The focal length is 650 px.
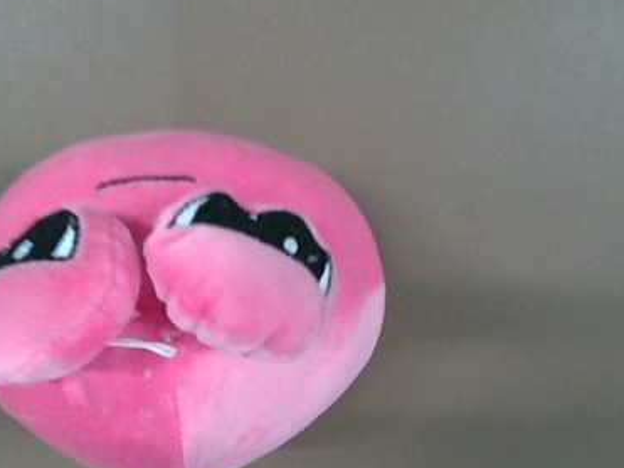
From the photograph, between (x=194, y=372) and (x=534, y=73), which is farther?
(x=534, y=73)

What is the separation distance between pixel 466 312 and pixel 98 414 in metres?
0.225

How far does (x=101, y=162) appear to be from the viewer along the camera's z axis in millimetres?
236

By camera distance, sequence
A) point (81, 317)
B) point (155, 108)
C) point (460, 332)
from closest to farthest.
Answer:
point (81, 317)
point (155, 108)
point (460, 332)

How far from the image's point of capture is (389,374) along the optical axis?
373mm

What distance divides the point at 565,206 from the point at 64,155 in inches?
10.25

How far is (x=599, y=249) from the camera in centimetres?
37.4

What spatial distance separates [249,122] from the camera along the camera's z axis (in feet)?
1.142

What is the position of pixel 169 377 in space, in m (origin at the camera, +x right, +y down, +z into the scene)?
(-0.046, 0.046, 0.203)

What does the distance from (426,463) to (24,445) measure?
23.9cm

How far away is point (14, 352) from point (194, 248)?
0.182ft

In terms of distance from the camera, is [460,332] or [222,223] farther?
[460,332]

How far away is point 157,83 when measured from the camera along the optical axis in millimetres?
341

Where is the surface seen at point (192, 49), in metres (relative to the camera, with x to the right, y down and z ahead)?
(-0.062, -0.095, 0.341)

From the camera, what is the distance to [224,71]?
1.127ft

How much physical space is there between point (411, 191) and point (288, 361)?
193 millimetres

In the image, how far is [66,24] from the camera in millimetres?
333

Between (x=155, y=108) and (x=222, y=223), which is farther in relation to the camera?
(x=155, y=108)

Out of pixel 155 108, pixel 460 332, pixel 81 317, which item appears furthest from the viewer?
pixel 460 332

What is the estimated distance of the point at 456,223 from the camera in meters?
0.365

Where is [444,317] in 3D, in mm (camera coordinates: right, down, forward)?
(73, 47, 371)

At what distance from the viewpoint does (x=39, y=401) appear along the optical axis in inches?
8.58

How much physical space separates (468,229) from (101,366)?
22.6 cm
